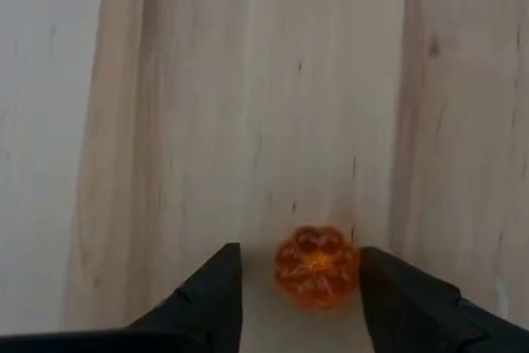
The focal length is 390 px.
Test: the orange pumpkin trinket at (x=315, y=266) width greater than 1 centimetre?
Yes.
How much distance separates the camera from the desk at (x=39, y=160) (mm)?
119 millimetres.
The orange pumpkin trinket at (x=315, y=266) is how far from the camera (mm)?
103 millimetres.
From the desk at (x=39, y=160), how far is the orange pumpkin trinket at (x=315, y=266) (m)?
0.090 metres.
